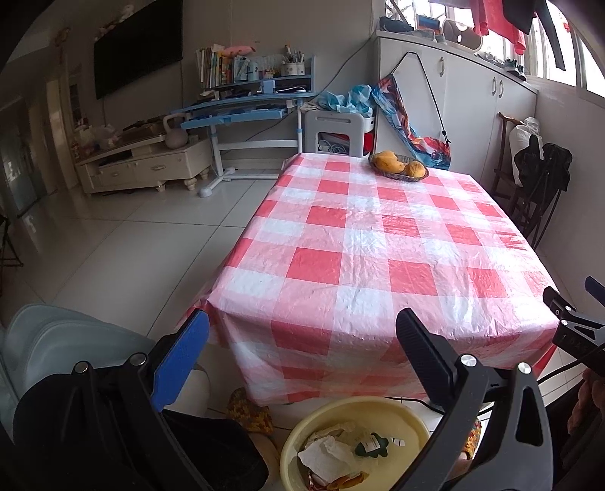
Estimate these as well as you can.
Is the pale yellow basin @ column 302, row 427 more than 0.2m from where the picture was taken? Answer yes or no. yes
What's the depth of the surface at column 245, row 64 in this frame (meters)? Just the number. 1.14
Compute the norm of the vector from the surface at column 405, row 379 to the pale yellow basin @ column 302, row 427. I need it in meters. Just the number. 0.16
What's the spatial distance between the surface at column 228, row 398 and the surface at column 262, row 251 (meters)? Just the number. 0.46
Has the surface at column 262, row 251 got more than 0.2m of space between it and the camera? Answer yes or no. yes
does the surface at column 405, row 379 sit closer to the lens than the surface at column 473, row 107 does
Answer yes or no. yes
The surface at column 323, row 428 — depth (meters)? Just the number. 0.35
Is it the case that the surface at column 228, row 398 is closer to the camera than the surface at column 271, row 375? Answer yes or no. no
